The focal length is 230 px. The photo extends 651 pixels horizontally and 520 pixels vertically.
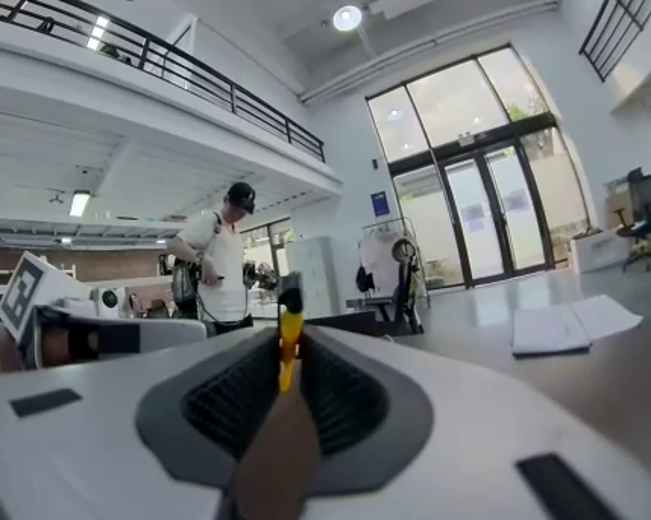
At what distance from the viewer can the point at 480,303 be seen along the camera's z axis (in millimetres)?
2909

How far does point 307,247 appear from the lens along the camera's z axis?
4.42 metres

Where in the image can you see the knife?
(289, 341)

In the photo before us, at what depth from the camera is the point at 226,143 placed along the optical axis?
1.99m

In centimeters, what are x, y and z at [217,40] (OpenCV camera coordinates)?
(-163.5, -342.2, 231.6)

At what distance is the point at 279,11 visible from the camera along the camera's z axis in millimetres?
2540

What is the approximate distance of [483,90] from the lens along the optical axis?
3.20 meters

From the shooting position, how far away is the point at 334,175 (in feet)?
13.29

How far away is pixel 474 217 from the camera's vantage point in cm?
370.2

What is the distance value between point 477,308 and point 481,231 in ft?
5.19

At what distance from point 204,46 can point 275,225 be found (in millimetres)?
4060

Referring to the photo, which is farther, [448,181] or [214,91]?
[448,181]

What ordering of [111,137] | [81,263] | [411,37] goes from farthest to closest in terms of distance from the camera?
[81,263], [411,37], [111,137]

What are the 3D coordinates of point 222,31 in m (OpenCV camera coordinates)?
(-1.567, -3.595, 2.272)

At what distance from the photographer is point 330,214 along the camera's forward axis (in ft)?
14.90

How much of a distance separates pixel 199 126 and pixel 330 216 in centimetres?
314.1

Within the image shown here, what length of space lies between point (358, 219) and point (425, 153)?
1756 millimetres

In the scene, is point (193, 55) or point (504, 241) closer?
point (193, 55)
